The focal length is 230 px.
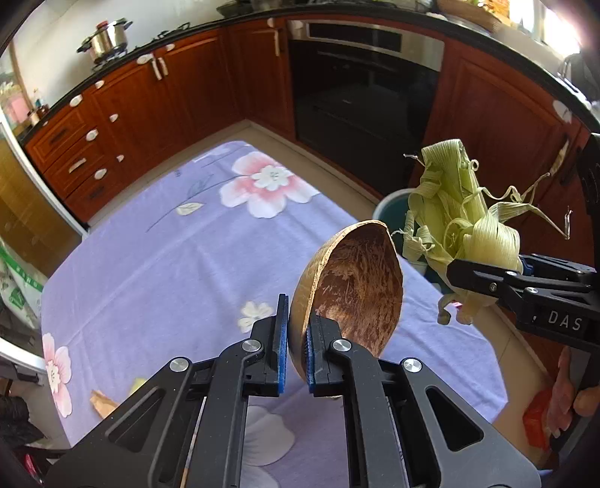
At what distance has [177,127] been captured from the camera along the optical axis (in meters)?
1.065

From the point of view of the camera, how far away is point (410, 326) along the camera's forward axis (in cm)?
21.4

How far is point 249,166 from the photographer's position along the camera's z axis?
379 mm

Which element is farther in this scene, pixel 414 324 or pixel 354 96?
pixel 354 96

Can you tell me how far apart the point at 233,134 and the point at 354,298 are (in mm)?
1456

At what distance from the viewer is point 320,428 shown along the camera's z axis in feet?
0.544

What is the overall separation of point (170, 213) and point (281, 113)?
0.909 m

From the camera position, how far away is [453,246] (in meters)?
0.140

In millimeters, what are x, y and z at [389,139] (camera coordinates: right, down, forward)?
(307, -331, 633)

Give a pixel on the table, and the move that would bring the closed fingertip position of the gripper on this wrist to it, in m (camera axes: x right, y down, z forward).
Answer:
(157,255), offset (-0.194, -0.018, 0.159)

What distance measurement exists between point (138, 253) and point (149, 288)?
2.76 inches

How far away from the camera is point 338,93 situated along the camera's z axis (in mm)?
666

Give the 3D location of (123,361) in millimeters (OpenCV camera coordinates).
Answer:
(-214, 149, 205)

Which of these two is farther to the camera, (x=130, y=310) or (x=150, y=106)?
(x=150, y=106)

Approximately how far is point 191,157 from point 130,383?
1351 millimetres

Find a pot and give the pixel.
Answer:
(107, 38)

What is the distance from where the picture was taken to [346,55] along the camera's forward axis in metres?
0.521

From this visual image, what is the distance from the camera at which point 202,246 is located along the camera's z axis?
292 millimetres

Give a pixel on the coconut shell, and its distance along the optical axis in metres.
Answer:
[348, 293], 0.147 metres

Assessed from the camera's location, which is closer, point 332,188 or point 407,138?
point 407,138
